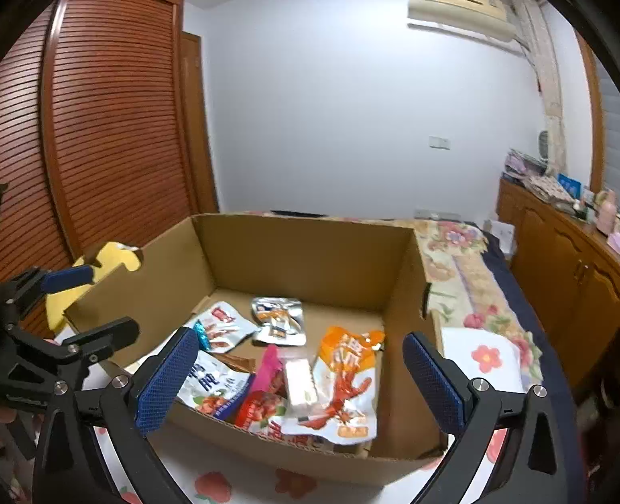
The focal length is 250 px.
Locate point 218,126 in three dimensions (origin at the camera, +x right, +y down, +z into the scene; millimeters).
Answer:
(-805, -1129, 1900)

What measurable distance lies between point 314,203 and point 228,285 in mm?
1782

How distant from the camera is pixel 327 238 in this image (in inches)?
11.41

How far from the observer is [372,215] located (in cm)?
201.2

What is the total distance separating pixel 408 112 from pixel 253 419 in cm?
196.6

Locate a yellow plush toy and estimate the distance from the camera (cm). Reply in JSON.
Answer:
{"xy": [106, 261], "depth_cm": 53.9}

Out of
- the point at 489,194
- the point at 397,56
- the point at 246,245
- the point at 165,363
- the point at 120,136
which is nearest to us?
the point at 165,363

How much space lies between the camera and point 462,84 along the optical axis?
1.282m

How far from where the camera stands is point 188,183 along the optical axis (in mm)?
1103

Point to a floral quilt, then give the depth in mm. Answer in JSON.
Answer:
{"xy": [460, 266], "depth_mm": 876}

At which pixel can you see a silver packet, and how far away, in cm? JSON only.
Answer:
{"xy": [276, 318], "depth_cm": 29.2}

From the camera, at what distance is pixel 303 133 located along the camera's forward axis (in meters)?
1.801

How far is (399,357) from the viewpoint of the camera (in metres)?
0.192

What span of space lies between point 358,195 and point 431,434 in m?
1.980

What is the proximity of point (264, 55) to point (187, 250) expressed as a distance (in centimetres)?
199.7

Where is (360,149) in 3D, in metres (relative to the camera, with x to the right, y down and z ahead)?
(0.391, -0.789, 1.771)

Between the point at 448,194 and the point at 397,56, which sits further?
the point at 448,194

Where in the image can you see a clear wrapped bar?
(301, 382)

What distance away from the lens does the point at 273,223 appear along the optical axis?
0.300 metres

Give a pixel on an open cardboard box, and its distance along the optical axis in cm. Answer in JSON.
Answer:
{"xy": [307, 249], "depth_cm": 30.4}

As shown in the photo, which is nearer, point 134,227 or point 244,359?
point 244,359

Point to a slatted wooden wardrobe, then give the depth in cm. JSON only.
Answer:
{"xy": [106, 133], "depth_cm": 58.5}

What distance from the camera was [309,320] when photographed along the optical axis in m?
0.311
